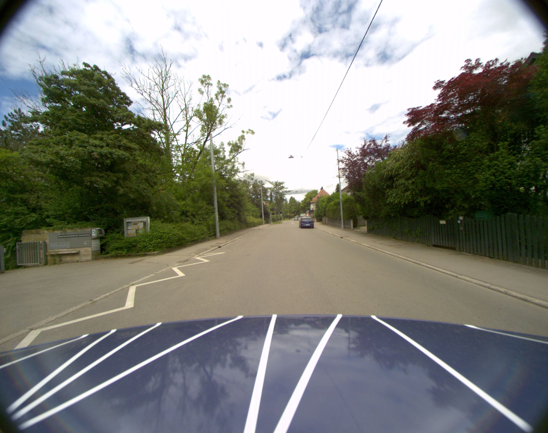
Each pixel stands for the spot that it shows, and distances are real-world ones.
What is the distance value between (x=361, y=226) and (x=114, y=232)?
18.7 meters

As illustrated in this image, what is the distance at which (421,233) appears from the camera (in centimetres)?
843

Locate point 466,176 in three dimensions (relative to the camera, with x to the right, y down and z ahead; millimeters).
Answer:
(5716, -1266, 5756)

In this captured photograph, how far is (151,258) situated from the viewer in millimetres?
9100

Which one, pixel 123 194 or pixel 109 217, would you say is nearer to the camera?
pixel 123 194

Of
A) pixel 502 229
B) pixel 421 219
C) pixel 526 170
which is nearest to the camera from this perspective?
pixel 526 170

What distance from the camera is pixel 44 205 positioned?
987 cm

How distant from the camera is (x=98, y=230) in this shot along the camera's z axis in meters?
9.39

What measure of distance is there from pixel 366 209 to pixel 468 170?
751 cm

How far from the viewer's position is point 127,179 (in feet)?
29.8

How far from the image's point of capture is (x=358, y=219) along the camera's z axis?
59.9 ft

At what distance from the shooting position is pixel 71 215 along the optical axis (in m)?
9.58

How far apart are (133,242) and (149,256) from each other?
1069 mm

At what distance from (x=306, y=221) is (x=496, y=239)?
57.6ft

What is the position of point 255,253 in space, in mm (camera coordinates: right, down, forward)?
(-963, 1676, 9255)

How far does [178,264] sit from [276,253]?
4.18 meters

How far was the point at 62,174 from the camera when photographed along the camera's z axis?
8425 mm

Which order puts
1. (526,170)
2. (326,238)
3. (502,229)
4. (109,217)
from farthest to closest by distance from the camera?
(326,238)
(109,217)
(502,229)
(526,170)

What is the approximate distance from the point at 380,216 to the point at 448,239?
4.63m

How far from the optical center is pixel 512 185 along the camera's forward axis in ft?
16.3

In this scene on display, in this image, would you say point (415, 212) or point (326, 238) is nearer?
point (415, 212)

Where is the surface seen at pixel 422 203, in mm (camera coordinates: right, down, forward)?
(5808, -601, 7583)

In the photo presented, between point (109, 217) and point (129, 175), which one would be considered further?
point (109, 217)
